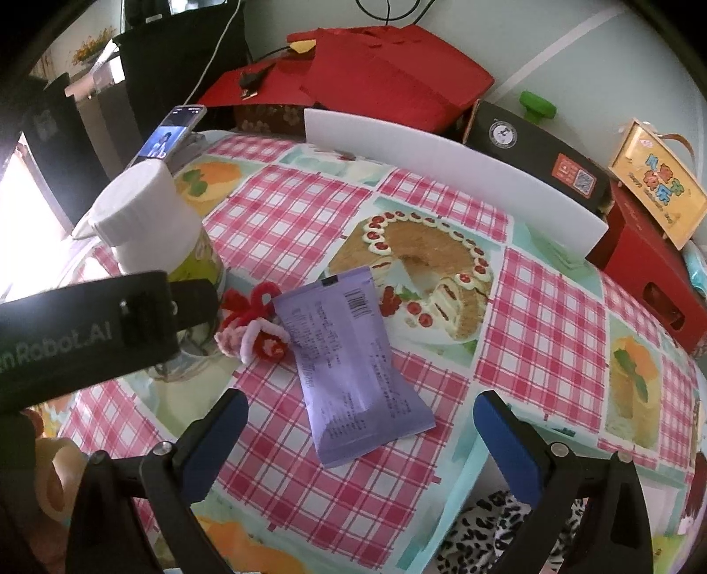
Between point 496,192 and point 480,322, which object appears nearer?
point 480,322

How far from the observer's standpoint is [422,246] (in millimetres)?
197

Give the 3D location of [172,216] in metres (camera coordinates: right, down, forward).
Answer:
(-0.092, -0.047, 0.105)

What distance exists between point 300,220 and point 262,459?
175 mm

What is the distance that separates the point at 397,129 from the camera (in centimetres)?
25.6

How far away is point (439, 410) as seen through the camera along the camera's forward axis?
14.1 centimetres

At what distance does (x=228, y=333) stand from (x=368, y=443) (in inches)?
3.69

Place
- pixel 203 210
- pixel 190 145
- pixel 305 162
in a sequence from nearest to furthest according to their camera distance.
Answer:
1. pixel 203 210
2. pixel 305 162
3. pixel 190 145

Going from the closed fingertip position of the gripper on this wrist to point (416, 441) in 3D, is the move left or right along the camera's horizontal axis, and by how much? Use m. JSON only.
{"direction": "right", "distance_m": 0.030}

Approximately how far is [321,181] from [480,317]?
18.1 cm

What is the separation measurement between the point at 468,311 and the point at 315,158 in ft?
0.711

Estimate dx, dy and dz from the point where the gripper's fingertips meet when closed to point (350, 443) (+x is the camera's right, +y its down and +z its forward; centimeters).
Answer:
(-0.5, 2.9, -0.4)

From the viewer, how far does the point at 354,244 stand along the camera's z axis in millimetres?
197

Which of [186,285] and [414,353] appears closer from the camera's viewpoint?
[186,285]

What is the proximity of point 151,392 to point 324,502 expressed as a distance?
0.128m

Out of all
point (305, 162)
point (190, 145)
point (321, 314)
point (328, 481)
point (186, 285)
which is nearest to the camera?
point (186, 285)

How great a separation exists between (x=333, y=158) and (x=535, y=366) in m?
0.265

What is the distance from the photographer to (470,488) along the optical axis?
0.091 m

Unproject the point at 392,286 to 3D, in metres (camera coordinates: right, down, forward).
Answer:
(0.023, -0.016, 0.180)

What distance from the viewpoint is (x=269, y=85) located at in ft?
1.024

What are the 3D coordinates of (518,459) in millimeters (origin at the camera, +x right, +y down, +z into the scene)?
(51, 47, 66)

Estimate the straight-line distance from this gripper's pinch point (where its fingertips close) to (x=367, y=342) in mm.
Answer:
23

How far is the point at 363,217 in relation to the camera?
0.685 feet

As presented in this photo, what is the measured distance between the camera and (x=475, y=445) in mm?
126

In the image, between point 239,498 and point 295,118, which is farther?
point 295,118

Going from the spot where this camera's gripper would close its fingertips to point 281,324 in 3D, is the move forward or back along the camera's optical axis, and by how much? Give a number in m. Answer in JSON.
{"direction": "forward", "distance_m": 0.023}

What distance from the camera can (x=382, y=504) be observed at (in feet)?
0.372
